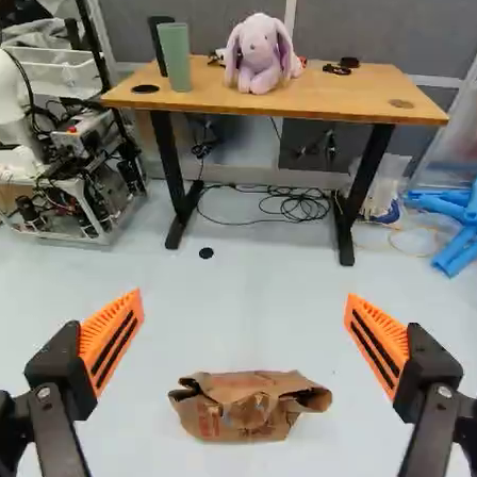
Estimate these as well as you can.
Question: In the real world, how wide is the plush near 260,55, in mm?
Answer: 235 mm

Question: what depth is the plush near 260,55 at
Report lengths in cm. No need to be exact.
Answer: 77 cm

